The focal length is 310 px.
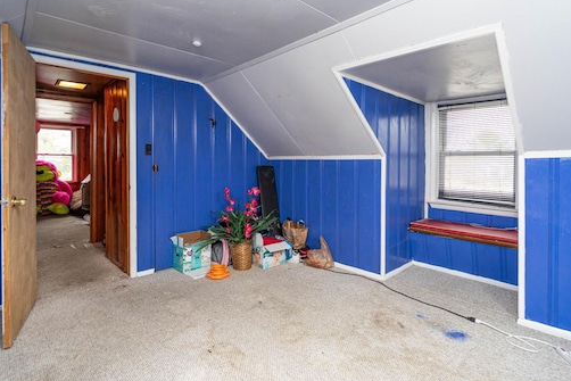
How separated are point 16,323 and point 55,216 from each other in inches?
234

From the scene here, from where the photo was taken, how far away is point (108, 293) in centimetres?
290

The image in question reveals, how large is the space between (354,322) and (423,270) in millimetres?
1640

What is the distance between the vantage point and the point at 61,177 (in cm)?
869

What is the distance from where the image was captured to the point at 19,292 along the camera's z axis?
221 centimetres

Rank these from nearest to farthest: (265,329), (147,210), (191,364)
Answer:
(191,364) → (265,329) → (147,210)

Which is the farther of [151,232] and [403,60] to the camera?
[151,232]

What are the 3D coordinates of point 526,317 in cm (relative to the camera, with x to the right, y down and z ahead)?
(179, 95, 235)

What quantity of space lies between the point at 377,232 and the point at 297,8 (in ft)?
7.42

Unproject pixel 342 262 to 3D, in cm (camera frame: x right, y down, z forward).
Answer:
(67, 83, 366)

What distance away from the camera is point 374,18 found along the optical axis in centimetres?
210

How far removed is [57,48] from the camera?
2.75 m

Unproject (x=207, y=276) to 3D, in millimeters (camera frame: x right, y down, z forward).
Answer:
(-816, 901, 3316)

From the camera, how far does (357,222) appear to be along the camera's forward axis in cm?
348

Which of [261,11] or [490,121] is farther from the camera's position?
[490,121]

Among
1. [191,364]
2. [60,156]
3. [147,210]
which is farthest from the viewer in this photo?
[60,156]

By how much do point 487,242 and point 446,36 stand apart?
212 centimetres

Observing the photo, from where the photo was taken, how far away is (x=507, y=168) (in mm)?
3421

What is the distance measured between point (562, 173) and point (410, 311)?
149 centimetres

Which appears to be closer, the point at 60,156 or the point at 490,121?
the point at 490,121

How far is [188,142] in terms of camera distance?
3665 mm

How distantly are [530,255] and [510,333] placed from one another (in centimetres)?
59

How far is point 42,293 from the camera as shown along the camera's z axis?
9.44ft
